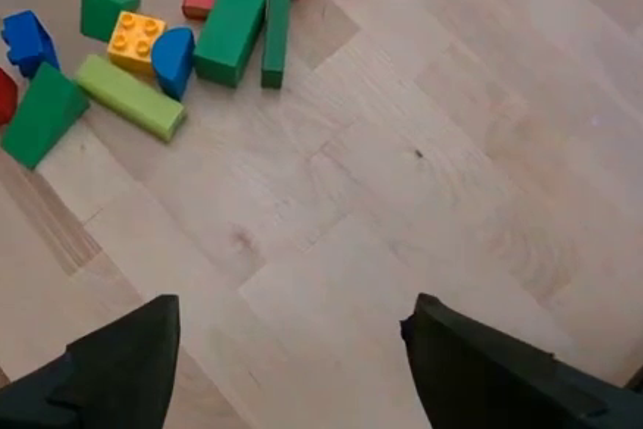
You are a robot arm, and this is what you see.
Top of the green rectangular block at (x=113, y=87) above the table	1.6cm
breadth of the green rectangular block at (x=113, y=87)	2.5cm
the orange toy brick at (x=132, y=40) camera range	31.2cm
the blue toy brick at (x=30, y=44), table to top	2.7cm
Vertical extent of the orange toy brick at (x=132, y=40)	2.4cm
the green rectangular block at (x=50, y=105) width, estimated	3.3cm
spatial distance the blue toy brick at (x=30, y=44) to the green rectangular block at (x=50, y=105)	4.2cm
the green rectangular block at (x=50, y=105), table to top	2.0cm
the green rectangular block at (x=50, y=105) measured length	6.3cm
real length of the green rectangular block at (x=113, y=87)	7.7cm
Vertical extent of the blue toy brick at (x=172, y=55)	2.8cm
